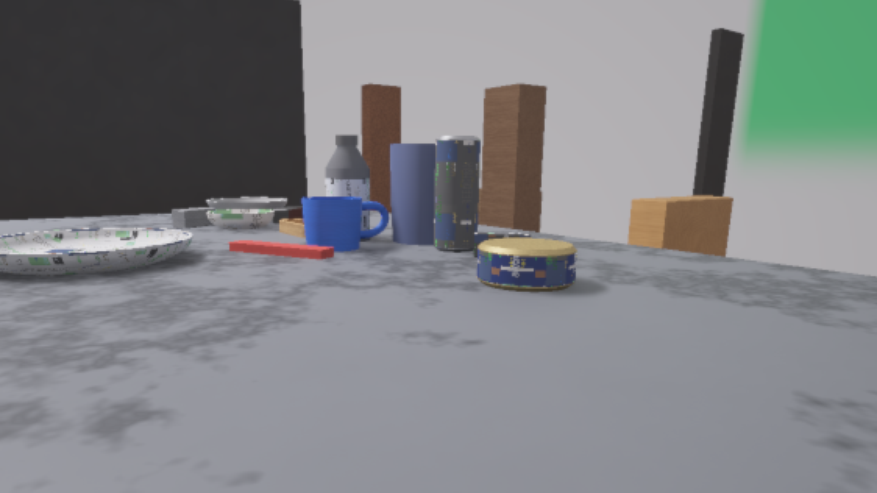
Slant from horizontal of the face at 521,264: 90°
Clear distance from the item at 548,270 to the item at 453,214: 0.14 m
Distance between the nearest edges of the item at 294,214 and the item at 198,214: 0.09 m
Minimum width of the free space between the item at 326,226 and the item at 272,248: 0.02 m
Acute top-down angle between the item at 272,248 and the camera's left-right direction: 25°
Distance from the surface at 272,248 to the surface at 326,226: 0.07 m
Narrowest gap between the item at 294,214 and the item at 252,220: 0.02 m
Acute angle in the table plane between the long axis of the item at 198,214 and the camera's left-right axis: 68°
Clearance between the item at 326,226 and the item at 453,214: 0.06 m
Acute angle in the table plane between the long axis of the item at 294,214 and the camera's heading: 10°
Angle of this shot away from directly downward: 82°
